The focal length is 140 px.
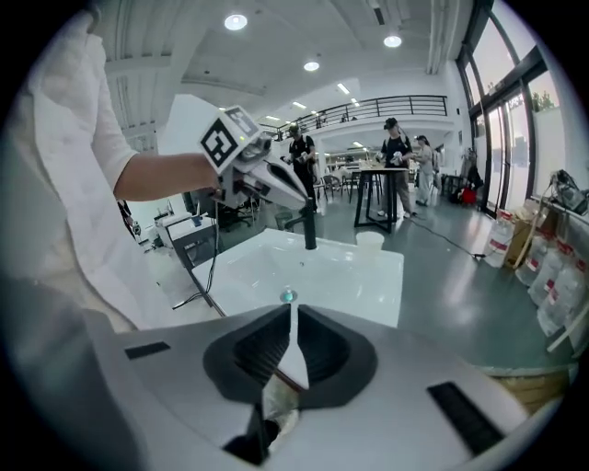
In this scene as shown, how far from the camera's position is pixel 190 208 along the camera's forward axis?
2.37m

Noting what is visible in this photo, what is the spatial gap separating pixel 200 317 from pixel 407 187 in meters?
3.06

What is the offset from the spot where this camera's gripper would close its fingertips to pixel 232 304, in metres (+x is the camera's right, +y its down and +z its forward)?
(-0.152, 0.119, 0.201)

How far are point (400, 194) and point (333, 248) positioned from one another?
6.972 ft

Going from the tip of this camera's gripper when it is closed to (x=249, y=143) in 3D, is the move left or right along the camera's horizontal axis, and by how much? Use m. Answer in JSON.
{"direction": "left", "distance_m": 0.062}

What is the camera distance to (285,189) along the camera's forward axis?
0.682 ft

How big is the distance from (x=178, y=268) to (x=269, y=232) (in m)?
2.25

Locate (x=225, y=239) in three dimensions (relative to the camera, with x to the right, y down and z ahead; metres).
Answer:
(-1.090, 0.074, 2.011)

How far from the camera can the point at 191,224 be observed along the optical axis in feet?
3.63

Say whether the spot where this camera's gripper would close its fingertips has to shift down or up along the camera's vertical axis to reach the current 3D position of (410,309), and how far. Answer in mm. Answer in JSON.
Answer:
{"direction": "down", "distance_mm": 408}

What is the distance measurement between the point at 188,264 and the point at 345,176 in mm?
4461

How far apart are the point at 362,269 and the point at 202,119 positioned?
4.54 m

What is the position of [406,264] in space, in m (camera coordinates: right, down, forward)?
(0.943, 0.255, 1.002)

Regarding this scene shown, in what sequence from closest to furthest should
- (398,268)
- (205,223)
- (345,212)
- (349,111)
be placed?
(398,268)
(205,223)
(345,212)
(349,111)

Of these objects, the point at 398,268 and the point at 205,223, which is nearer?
the point at 398,268

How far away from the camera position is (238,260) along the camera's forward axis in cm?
49.1

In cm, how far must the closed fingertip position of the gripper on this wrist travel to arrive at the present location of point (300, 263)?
36.7

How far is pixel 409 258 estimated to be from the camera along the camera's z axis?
1046mm

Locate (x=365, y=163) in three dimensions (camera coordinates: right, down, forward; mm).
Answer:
(884, -916, 1558)

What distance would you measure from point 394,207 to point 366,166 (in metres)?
0.67

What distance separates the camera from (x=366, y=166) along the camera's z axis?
1535 millimetres

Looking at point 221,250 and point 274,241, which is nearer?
point 274,241

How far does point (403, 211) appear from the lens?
2155 millimetres

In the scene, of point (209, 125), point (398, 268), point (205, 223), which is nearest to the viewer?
point (209, 125)

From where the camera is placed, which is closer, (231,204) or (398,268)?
(231,204)

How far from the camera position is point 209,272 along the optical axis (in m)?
0.43

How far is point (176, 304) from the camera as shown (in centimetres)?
117.8
